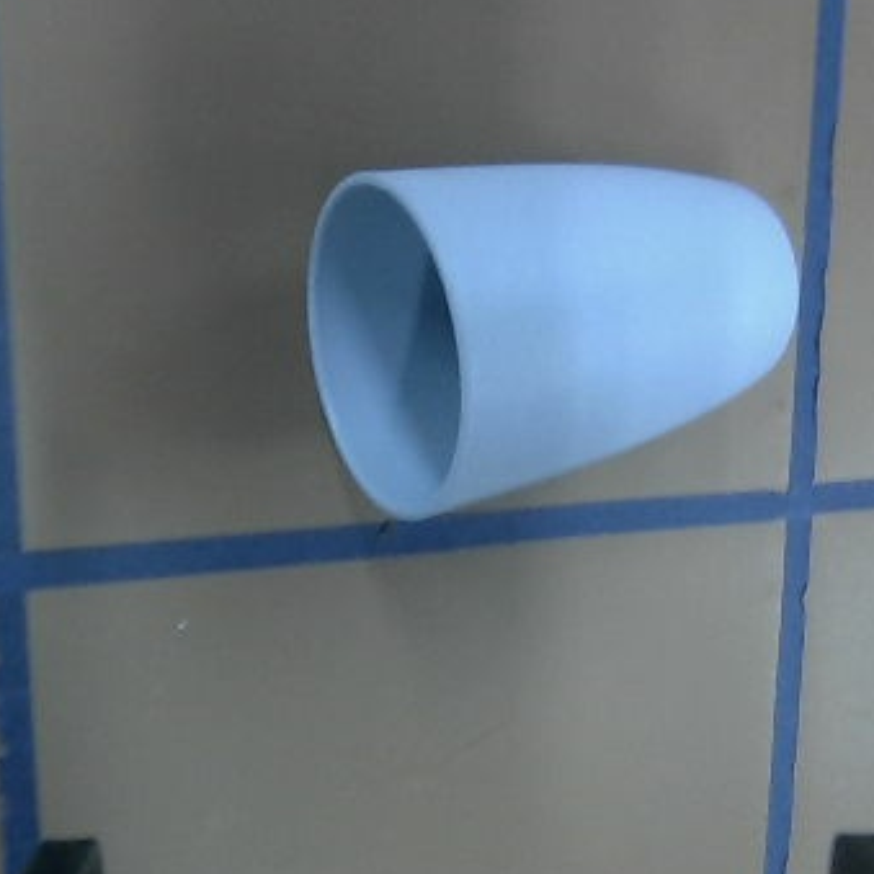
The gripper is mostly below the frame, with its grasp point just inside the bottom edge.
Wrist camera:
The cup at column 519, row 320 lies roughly 12.7 centimetres from the fingertips.
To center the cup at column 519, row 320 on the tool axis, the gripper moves 1.5 centimetres to the right and 7.0 centimetres up.
